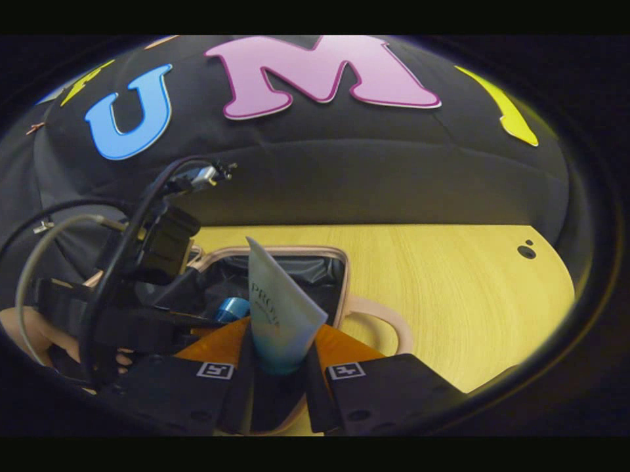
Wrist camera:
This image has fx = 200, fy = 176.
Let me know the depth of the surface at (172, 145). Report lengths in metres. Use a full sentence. The distance from the camera to the surface at (172, 145) is 0.298 metres.
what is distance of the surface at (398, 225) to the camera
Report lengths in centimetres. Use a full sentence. The depth of the surface at (398, 225) is 42.2 centimetres.
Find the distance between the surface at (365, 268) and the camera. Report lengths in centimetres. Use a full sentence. From the viewpoint of this photo, the surface at (365, 268) is 31.1 centimetres away.
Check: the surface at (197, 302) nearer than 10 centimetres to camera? no
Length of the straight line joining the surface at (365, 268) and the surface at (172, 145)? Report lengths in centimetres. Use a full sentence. The 3D distance between the surface at (365, 268) and the surface at (172, 145) comes to 47.9 centimetres.
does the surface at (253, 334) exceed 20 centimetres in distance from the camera no
